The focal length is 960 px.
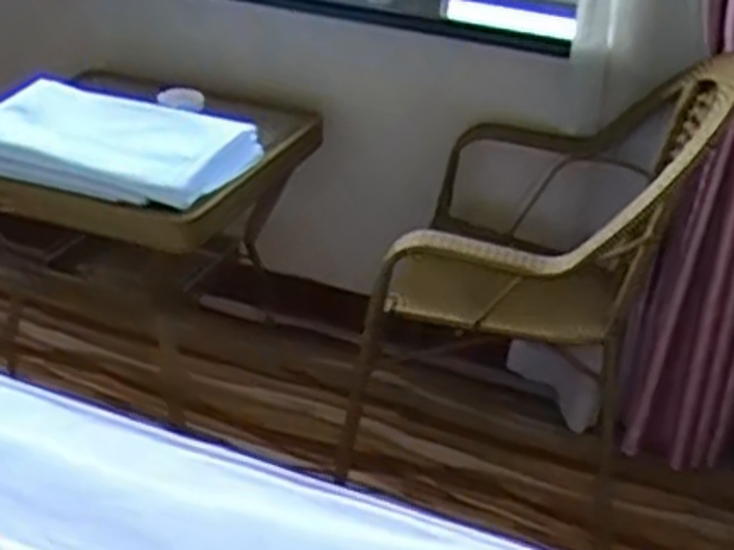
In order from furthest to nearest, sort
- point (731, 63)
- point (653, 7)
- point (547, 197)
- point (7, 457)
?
point (547, 197)
point (653, 7)
point (731, 63)
point (7, 457)

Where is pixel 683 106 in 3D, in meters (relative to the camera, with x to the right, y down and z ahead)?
(0.580, -0.309, 1.736)

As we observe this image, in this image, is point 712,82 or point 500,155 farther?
point 500,155

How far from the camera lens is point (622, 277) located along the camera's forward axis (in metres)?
1.67

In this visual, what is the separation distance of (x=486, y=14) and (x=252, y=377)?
102.2 cm

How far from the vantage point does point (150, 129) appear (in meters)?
2.06

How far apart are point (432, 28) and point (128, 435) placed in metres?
1.37

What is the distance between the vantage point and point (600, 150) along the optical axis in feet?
6.41

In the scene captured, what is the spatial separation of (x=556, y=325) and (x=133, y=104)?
1025 mm

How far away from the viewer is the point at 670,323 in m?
1.91

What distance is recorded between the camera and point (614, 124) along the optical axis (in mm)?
1941

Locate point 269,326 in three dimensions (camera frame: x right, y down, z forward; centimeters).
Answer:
(-23.7, 12.6, 233.8)

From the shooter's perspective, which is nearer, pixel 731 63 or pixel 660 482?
pixel 731 63

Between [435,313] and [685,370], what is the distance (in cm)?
60.2

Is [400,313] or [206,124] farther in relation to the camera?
[206,124]

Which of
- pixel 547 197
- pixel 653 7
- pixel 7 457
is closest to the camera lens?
pixel 7 457

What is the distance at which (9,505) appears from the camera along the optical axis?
1.05 metres

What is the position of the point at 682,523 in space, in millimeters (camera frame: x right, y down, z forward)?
(586, 463, 1764)

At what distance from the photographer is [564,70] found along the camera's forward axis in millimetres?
1979

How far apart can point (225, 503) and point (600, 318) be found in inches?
34.11

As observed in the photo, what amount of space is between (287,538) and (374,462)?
96.5 centimetres

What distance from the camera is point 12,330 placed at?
2.17m

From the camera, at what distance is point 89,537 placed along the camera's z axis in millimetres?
1036
